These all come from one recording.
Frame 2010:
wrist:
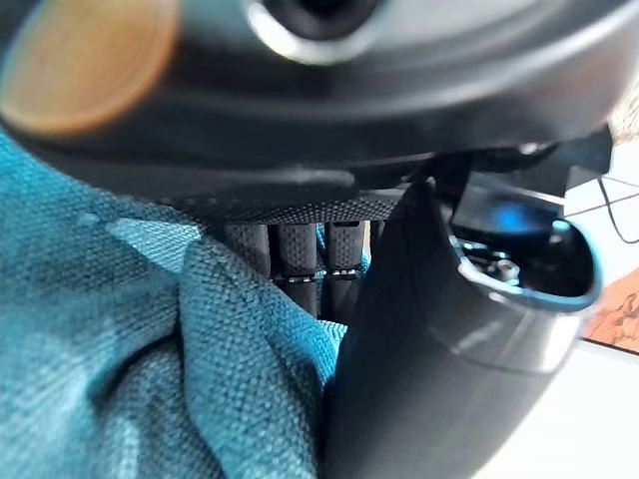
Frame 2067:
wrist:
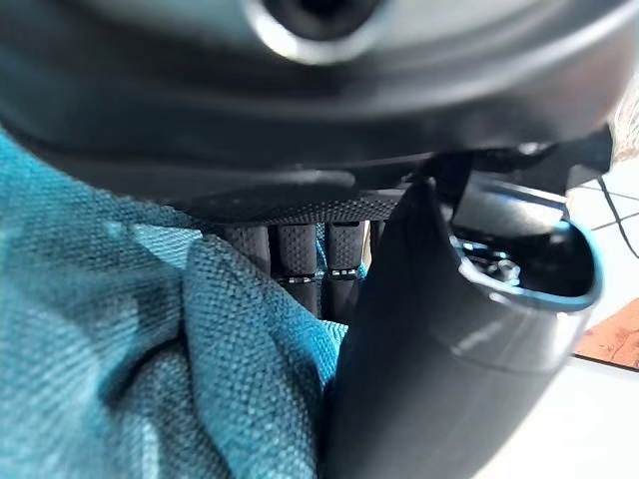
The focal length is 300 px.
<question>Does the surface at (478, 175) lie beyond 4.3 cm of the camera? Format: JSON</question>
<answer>{"answer": true}</answer>
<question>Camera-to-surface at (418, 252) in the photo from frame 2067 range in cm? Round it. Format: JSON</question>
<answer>{"answer_cm": 6}</answer>
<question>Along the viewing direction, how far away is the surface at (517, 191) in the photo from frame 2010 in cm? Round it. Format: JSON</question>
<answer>{"answer_cm": 6}</answer>
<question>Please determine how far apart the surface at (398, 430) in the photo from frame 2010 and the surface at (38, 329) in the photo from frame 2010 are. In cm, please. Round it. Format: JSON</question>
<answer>{"answer_cm": 8}</answer>
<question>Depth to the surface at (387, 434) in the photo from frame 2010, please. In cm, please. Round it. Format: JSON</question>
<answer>{"answer_cm": 7}</answer>
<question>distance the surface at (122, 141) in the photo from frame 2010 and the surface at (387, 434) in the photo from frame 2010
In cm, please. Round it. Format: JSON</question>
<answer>{"answer_cm": 8}</answer>
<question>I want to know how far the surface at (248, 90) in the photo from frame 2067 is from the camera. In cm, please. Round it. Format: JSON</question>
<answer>{"answer_cm": 5}</answer>
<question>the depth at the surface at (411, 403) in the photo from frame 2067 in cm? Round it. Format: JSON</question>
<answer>{"answer_cm": 6}</answer>
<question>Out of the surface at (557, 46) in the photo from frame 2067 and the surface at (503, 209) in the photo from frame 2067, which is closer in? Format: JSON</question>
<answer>{"answer": "surface at (557, 46) in the photo from frame 2067"}</answer>
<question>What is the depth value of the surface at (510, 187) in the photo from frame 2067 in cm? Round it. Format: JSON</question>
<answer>{"answer_cm": 6}</answer>
